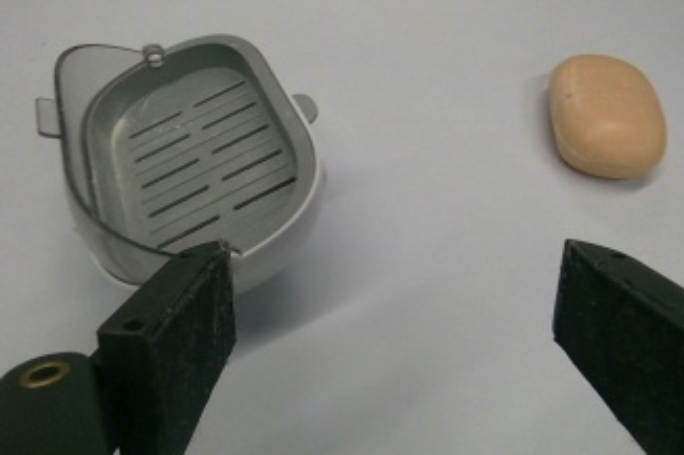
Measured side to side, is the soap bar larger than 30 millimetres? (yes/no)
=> Yes
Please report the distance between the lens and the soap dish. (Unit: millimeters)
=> It's 186 millimetres away.
